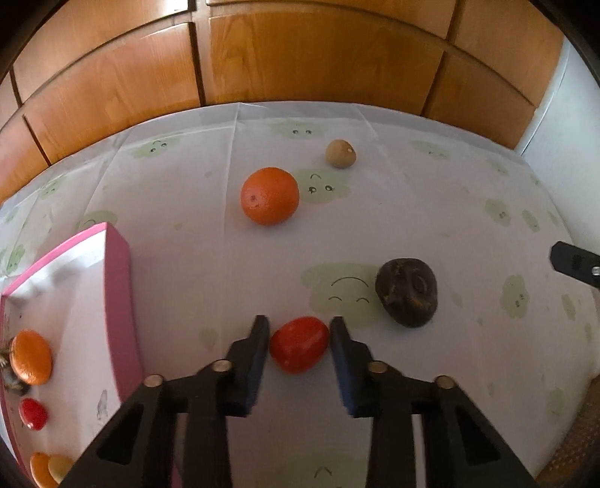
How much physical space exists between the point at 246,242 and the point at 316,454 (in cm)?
13.6

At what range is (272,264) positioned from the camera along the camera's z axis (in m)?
0.14

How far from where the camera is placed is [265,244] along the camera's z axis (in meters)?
0.15

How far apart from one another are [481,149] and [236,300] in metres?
0.46

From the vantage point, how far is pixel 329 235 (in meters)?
0.16

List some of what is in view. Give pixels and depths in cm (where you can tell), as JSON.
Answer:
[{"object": "orange citrus", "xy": [31, 357]}, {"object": "dark wrinkled brown fruit", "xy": [407, 297], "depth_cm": 11.4}, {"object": "small glossy red tomato", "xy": [299, 349], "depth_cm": 10.0}, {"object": "pink-rimmed white tray", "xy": [120, 285], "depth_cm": 10.8}, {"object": "small tan round fruit", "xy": [340, 153], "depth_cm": 18.3}, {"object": "round orange", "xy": [269, 195], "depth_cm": 13.6}]

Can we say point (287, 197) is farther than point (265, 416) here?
Yes

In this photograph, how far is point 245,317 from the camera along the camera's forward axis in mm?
126

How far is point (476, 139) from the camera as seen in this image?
303mm

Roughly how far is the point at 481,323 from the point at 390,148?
0.20 m

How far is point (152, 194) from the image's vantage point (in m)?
0.17

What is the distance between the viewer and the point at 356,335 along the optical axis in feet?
0.41

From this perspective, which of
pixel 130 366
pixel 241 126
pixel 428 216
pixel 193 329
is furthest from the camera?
pixel 241 126

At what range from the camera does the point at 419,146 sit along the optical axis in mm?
239

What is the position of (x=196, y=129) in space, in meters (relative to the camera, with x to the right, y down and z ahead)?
(-0.118, -0.155, 0.218)

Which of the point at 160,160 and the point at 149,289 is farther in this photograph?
the point at 160,160

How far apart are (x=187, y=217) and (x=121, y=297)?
77mm

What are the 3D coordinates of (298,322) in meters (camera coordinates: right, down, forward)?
(0.000, 0.029, 0.108)
